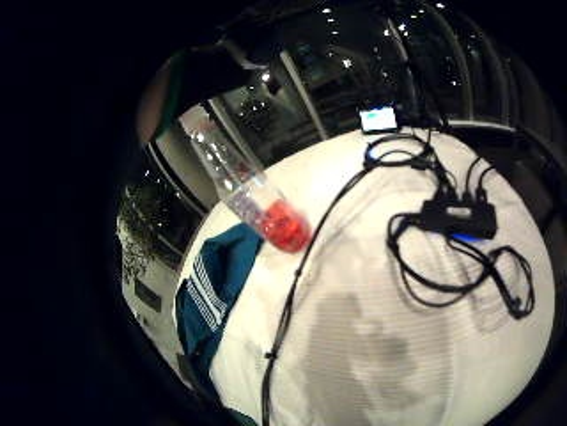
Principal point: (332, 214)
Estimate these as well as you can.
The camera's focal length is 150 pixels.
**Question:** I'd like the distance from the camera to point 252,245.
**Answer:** 27.4 centimeters

